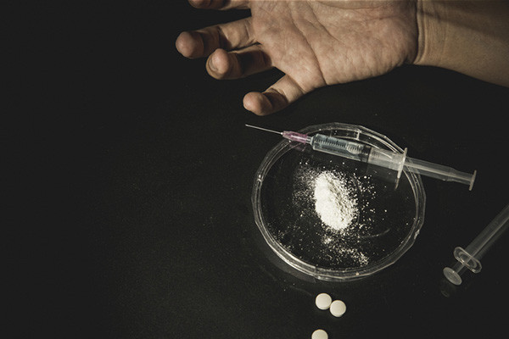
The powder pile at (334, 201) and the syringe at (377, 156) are 4 centimeters apart.
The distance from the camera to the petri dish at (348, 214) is 32 centimeters.
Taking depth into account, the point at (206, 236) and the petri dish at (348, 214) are 7 centimeters apart.
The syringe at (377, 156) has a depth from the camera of 33 centimeters.
